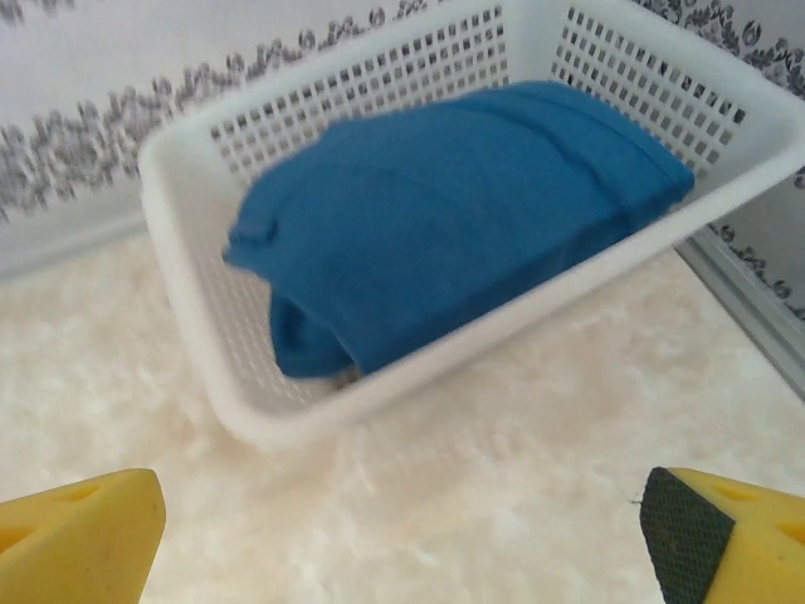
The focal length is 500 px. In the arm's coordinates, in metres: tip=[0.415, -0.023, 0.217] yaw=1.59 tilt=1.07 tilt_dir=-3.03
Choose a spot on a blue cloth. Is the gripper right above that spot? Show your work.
Blue cloth: pixel (418, 219)
Going straight down, the gripper lands at: (467, 592)
Error right in the image ~ -0.007 m
Error up in the image ~ 0.167 m
Image right, in the arm's axes = (cos(yaw), sin(yaw)) = (cos(1.59), sin(1.59)) = (-0.019, 1.000)
Image up, in the arm's axes = (-sin(yaw), cos(yaw)) = (-1.000, -0.019)
Move = error right * image right + error up * image up = -0.007 * (-0.019, 1.000) + 0.167 * (-1.000, -0.019) = (-0.167, -0.010) m
New position = tip + move = (0.415, -0.023) + (-0.167, -0.010) = (0.248, -0.033) m
Length of the move = sqrt((-0.167)**2 + (-0.010)**2) = 0.167 m
Lined up (within 0.02 m)? 0.167 >= 0.02, so no
